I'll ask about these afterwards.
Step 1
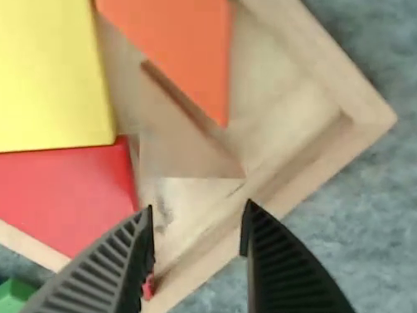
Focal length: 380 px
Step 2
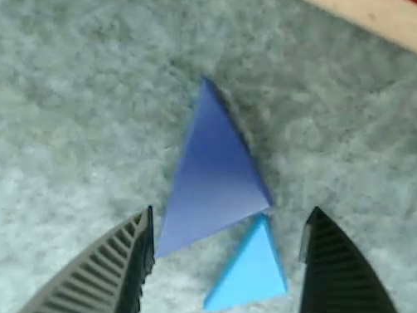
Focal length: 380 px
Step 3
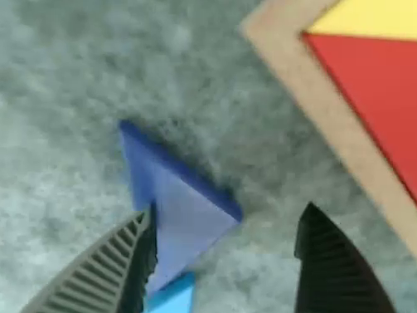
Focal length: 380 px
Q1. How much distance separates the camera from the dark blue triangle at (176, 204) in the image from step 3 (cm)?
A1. 11.5 cm.

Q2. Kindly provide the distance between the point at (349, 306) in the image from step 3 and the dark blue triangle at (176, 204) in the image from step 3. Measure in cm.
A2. 5.4 cm.

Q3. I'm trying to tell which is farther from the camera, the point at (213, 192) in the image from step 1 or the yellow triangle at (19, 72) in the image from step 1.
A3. The point at (213, 192) in the image from step 1.

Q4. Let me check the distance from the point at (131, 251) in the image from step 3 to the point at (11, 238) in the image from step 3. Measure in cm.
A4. 5.4 cm.

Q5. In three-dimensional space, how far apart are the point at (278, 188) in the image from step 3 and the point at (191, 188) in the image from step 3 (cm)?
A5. 3.3 cm.

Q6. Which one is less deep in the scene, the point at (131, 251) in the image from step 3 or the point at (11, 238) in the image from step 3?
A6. The point at (131, 251) in the image from step 3.

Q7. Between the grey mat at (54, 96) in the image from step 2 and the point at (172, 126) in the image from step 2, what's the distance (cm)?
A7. 4.0 cm.

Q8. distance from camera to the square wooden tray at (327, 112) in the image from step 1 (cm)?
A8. 11.3 cm.

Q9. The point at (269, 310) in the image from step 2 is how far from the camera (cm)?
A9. 15.5 cm.

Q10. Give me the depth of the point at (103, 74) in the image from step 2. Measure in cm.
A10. 12.1 cm.

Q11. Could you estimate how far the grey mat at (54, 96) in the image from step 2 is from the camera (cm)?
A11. 12.3 cm.

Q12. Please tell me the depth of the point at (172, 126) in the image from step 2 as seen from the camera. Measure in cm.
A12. 12.7 cm.

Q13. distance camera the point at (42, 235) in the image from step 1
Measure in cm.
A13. 12.8 cm.

